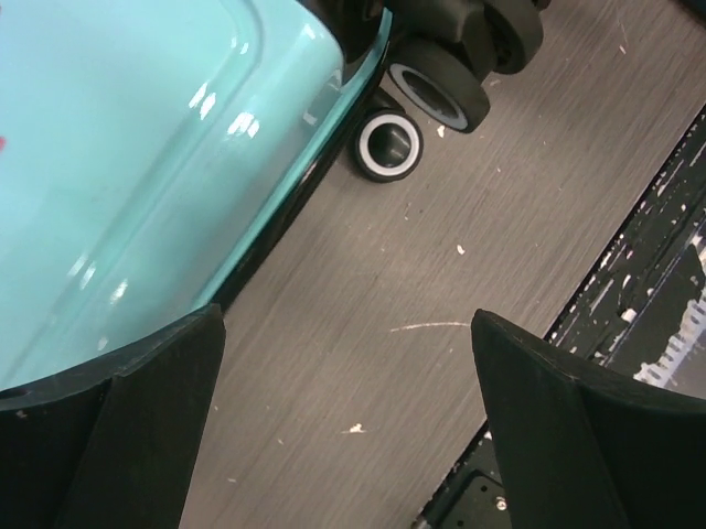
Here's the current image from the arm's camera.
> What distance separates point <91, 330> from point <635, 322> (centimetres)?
44.8
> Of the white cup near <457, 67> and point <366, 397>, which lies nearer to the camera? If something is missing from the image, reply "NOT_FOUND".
NOT_FOUND
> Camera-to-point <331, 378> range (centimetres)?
39.0
